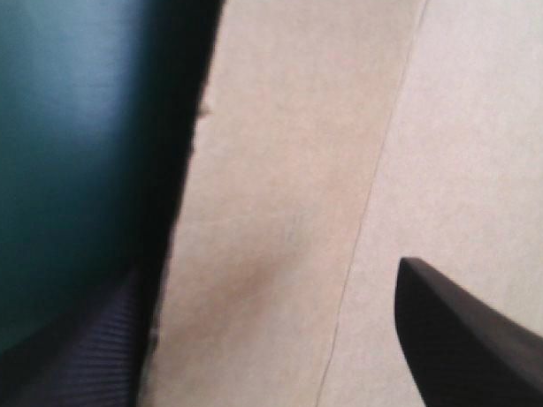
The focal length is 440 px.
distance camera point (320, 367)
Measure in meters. 0.185
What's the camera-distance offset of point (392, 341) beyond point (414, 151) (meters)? 0.031
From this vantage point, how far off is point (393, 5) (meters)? 0.141
